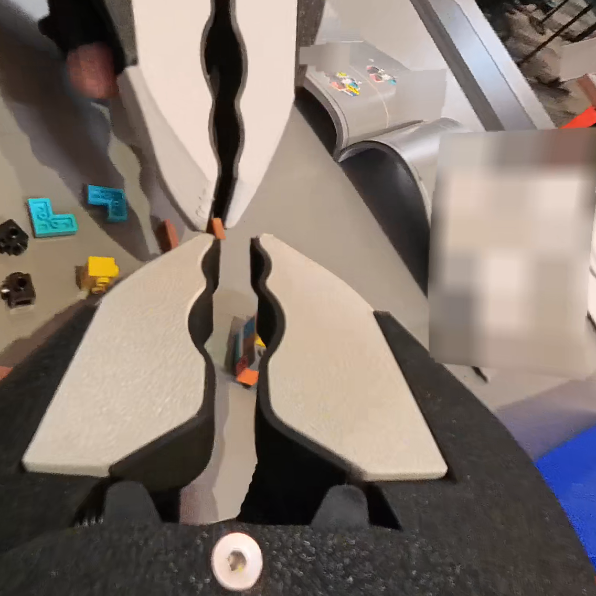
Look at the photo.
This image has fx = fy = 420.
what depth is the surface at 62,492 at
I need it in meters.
Maybe 0.058 m.
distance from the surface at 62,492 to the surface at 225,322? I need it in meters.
My estimate is 0.133 m.
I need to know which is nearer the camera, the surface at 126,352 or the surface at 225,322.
It looks like the surface at 126,352 is nearer.
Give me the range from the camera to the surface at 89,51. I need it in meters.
The camera is 0.121 m from the surface at 89,51.
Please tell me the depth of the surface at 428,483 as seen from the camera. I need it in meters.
It's 0.069 m away.
